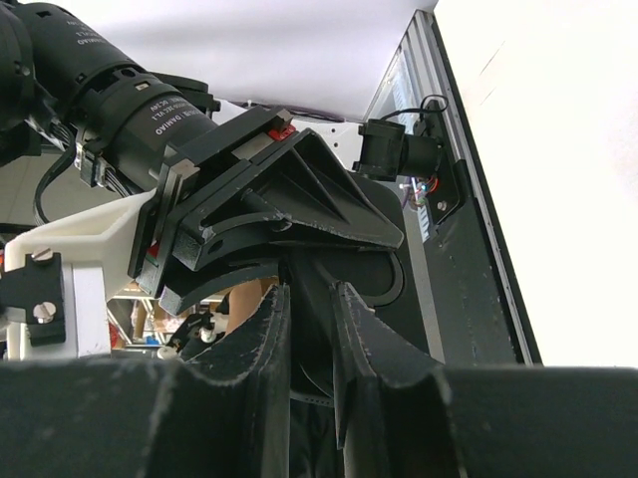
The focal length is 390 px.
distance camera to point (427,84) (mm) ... 630
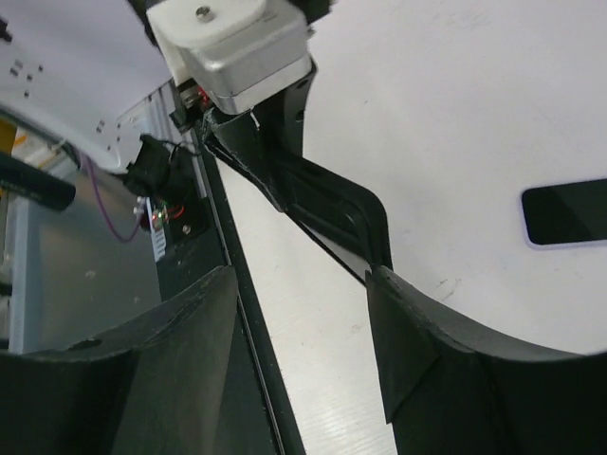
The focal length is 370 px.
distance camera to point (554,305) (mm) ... 382
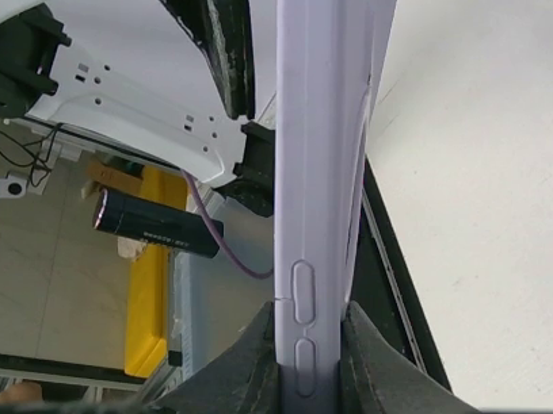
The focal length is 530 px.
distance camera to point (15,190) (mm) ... 980
